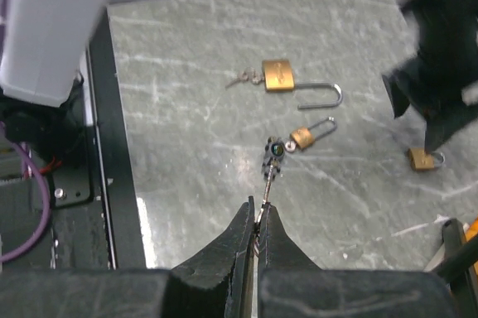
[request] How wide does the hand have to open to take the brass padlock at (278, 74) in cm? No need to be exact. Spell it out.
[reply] Five centimetres.
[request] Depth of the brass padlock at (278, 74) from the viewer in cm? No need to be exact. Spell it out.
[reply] Fifty-three centimetres.
